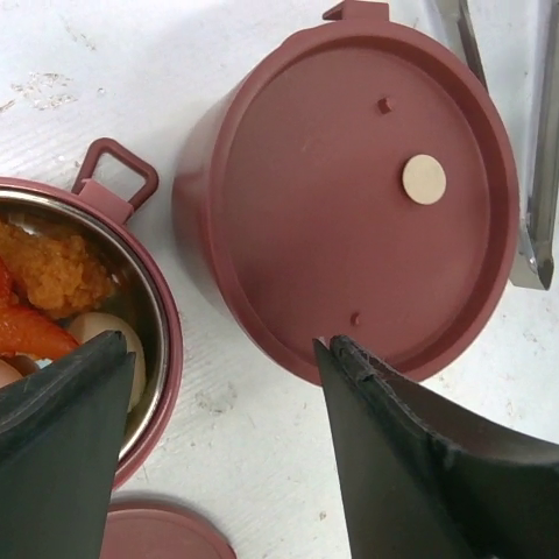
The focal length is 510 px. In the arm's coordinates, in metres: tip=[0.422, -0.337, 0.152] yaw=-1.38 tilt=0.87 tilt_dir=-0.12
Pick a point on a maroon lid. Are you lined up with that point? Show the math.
Maroon lid: pixel (365, 238)
Spot straight below the gripper: (175, 313)
Gap right in the picture ≈ 0.075 m
Gap up in the picture ≈ 0.032 m
Picture right, in the arm's axes = (cos(yaw), sin(yaw)) = (cos(-1.38), sin(-1.38)) = (0.190, -0.982)
Picture up, in the arm's axes = (-sin(yaw), cos(yaw)) = (0.982, 0.190)
Move = gap right × picture right + gap up × picture up = 0.075 × (0.190, -0.982) + 0.032 × (0.982, 0.190) = (0.046, -0.068) m
Target = tip + move = (0.422, -0.337) + (0.046, -0.068) = (0.468, -0.405) m
Distance to move = √(0.046² + (-0.068)²) = 0.082 m
Lined up (within 0.02 m)? 0.082 ≥ 0.02, so no
